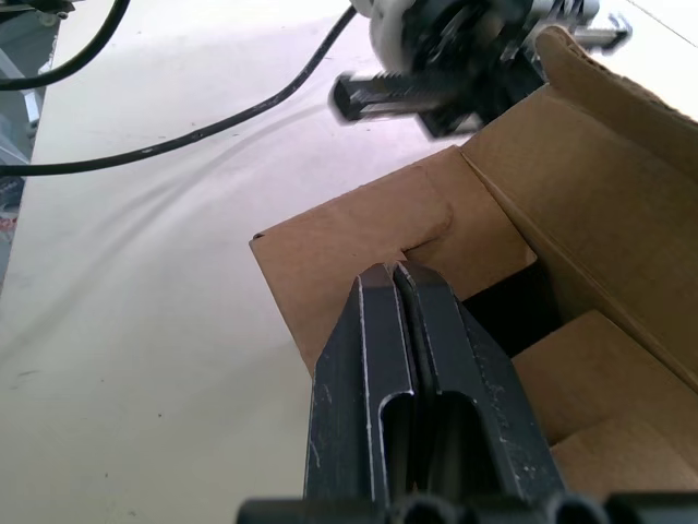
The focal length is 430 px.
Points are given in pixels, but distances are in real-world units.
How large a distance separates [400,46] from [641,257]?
10.3 centimetres

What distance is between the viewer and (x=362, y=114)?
12.8 centimetres

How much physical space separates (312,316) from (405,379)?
4.8 cm

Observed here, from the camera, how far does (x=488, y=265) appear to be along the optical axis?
4.30 inches

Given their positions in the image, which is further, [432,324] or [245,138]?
[245,138]

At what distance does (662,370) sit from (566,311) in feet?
0.090

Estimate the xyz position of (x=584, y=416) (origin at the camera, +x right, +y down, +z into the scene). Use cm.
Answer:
(4.4, 2.9, 7.9)

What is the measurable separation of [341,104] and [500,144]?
0.047 m

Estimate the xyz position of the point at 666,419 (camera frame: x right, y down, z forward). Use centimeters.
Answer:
(5.7, 2.8, 7.5)

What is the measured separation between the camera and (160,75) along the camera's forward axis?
0.247m

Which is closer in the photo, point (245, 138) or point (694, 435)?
point (694, 435)

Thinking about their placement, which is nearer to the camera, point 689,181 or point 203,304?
point 689,181

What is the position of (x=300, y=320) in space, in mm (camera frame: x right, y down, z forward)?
(-13, 15, 107)

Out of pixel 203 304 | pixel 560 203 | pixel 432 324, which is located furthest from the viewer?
pixel 203 304

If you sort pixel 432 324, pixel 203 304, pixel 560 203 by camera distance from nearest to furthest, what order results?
pixel 432 324
pixel 560 203
pixel 203 304

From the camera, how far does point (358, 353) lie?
0.066 metres

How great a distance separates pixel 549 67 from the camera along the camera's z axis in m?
0.088

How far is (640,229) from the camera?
0.083 metres

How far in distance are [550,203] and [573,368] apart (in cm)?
3.9

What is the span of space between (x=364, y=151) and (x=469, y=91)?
2.65 inches

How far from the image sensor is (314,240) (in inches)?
4.52

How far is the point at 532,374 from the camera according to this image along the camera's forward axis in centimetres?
8.7

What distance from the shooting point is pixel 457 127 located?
159mm
